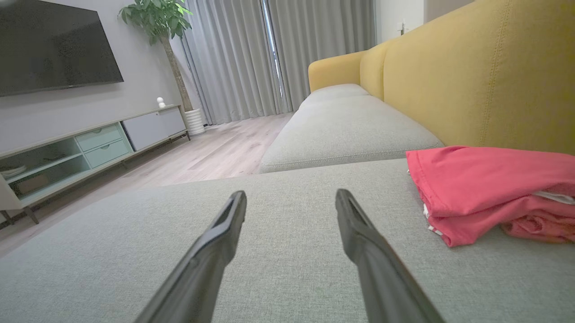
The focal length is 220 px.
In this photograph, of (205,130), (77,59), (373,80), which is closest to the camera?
(373,80)

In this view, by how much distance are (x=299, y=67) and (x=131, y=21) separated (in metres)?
2.24

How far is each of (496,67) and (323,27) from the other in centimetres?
328.2

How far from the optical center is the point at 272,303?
0.20m

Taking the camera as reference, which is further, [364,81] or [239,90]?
[239,90]

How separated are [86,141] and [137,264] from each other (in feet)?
7.03

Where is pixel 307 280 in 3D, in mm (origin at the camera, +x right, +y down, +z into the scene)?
(19, 99, 217)

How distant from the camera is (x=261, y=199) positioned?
36.8 cm

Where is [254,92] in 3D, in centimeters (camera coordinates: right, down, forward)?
(-56.3, -145.3, 367.9)

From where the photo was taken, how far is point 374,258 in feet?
0.24

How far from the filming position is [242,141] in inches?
96.04

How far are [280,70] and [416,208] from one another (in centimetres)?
364.6

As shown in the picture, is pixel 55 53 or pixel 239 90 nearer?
pixel 55 53

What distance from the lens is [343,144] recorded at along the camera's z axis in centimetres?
64.9

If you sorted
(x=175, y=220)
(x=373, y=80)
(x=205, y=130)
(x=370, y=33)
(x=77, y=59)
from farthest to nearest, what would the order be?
(x=205, y=130) > (x=370, y=33) > (x=77, y=59) > (x=373, y=80) > (x=175, y=220)

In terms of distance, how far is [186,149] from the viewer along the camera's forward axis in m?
2.62

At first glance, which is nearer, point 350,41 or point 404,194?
point 404,194

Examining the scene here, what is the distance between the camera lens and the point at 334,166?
0.48 m

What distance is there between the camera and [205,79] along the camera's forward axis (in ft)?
12.22

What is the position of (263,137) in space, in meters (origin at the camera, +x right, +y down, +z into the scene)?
(-0.261, -0.456, 2.410)

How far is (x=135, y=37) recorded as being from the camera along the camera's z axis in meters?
2.69

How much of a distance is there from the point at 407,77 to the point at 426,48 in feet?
0.72

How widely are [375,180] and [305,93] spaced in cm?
345.8
